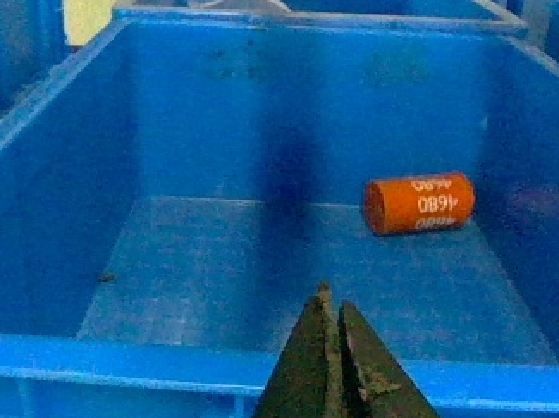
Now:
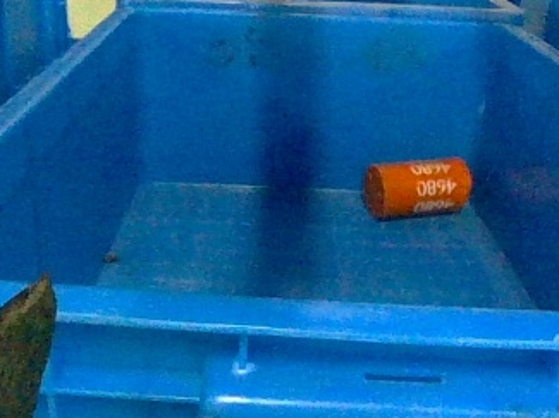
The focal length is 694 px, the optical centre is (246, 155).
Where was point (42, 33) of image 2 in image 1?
[38, 40]
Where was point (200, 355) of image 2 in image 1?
[193, 409]
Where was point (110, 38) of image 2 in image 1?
[105, 52]
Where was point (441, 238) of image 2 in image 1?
[442, 256]
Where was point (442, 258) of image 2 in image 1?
[444, 277]
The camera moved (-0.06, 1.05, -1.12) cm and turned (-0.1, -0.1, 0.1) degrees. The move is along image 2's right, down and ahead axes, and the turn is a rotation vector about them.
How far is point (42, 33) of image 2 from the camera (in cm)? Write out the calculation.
In image 1: (38, 40)
Lens distortion: small
With the camera's turn undone = (38, 40) rotated by (0.1, 0.1, -0.1) degrees = (39, 39)
Disparity in y = 39 - 33 = 6 px, too small to triangulate
Estimated depth ≈ 90.7 cm
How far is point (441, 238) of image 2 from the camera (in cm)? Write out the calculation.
In image 1: (442, 256)
Lens distortion: small
With the camera's turn undone = (442, 256) rotated by (0.1, 0.1, -0.1) degrees = (443, 254)
Disparity in y = 254 - 238 = 16 px
Pixels from centre = 254 - 155 = 99 px
Depth = (focal length × move down - pixels from centre × move ahead) / disparity = (694 × 1.05 - 99 × (-1.12)) / 16 = (728.7 - (-110.88)) / 16 = 839.58 / 16 = 52.5 cm
